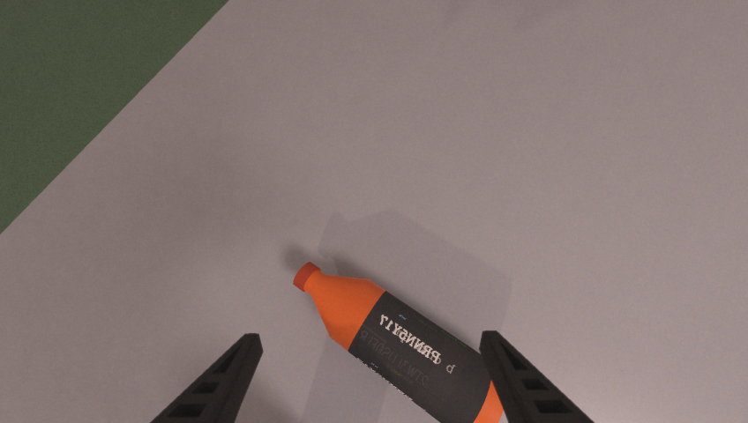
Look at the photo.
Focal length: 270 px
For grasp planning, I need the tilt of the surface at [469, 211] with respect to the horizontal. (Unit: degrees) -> 0°
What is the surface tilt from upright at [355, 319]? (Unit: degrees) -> 87°
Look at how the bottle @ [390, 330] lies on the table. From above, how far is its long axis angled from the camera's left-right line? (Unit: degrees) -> 33°
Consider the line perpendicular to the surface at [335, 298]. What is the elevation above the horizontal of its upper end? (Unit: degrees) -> 63°
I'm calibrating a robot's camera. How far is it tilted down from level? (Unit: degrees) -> 71°
